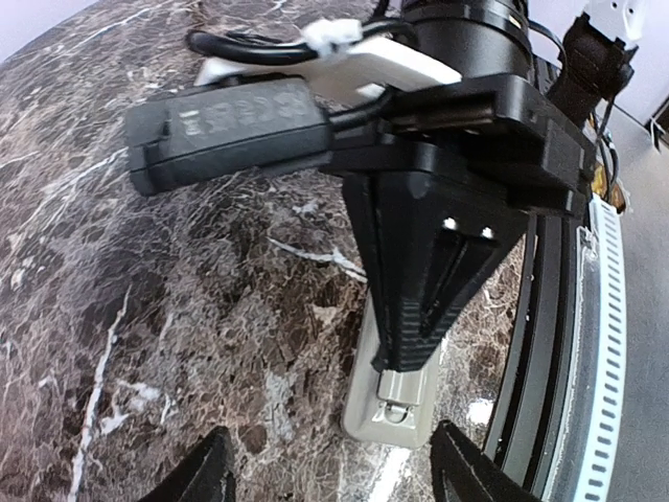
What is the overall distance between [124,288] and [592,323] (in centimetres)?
34.9

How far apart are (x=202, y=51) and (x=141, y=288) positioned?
0.566 ft

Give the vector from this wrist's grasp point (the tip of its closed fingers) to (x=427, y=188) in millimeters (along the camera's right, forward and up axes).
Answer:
(27, 8, 73)

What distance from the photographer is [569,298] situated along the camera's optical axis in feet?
0.804

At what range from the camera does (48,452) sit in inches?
5.65

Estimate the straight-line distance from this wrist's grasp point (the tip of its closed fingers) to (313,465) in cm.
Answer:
9.9

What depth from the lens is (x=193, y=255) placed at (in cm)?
22.2

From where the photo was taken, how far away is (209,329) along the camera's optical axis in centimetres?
20.0

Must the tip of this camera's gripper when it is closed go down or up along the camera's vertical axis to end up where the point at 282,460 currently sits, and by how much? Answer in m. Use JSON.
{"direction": "down", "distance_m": 0.057}

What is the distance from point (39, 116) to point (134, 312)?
26.4cm

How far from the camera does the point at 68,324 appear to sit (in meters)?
0.184

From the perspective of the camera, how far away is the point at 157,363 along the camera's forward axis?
18.5cm

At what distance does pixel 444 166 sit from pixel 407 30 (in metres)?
0.042

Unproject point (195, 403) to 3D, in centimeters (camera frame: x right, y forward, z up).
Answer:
(-7.2, 17.8, -8.3)

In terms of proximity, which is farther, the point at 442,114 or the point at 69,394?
the point at 69,394

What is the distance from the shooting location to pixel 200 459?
69 mm

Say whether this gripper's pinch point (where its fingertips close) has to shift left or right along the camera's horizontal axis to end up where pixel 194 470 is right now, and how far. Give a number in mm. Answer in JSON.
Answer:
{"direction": "left", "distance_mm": 31}

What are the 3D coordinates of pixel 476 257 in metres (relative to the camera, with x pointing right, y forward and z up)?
(0.058, 0.130, -0.002)

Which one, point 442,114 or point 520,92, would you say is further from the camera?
point 442,114

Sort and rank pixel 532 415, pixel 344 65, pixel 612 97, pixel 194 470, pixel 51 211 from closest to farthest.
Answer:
pixel 194 470 → pixel 344 65 → pixel 532 415 → pixel 51 211 → pixel 612 97

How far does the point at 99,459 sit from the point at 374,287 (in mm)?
179

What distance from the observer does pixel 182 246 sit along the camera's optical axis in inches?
8.83

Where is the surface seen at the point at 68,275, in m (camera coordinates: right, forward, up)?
(-0.175, 0.200, -0.015)

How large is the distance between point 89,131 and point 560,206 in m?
0.352

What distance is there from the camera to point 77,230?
0.218 meters

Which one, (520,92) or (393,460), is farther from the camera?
(393,460)

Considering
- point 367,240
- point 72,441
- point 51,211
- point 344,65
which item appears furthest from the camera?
point 51,211
